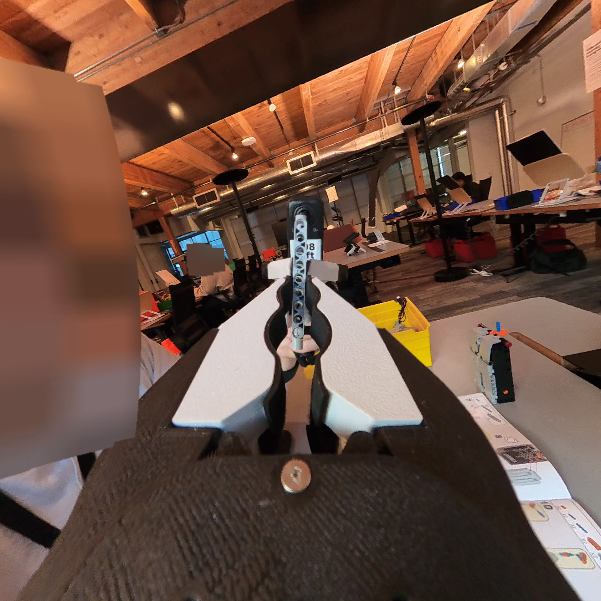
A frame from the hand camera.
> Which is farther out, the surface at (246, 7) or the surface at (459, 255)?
the surface at (459, 255)
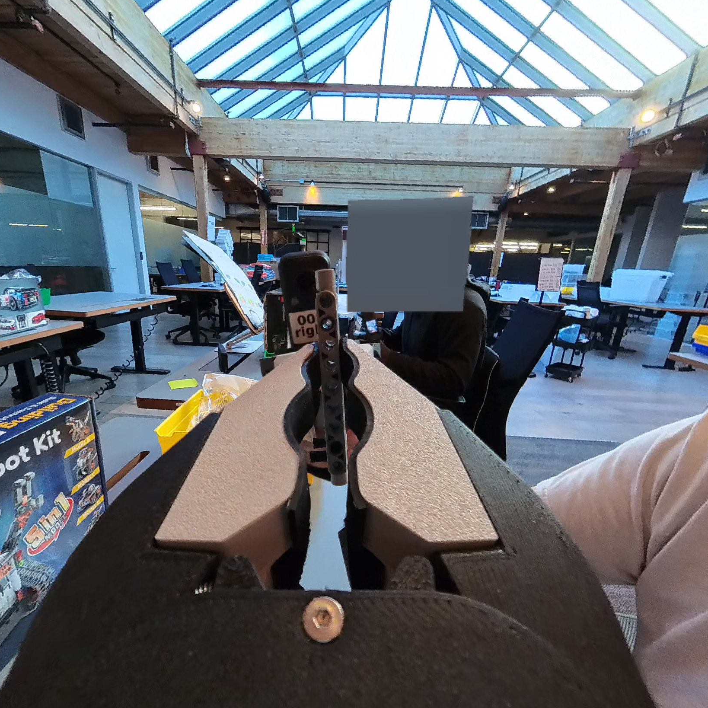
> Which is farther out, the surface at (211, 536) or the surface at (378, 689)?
the surface at (211, 536)
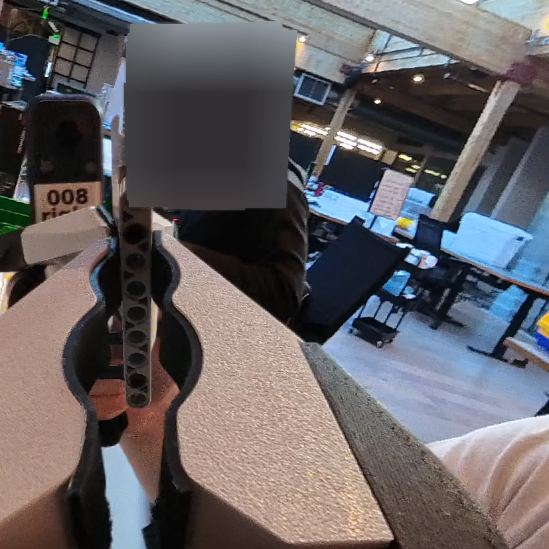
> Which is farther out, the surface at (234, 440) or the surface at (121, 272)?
the surface at (121, 272)
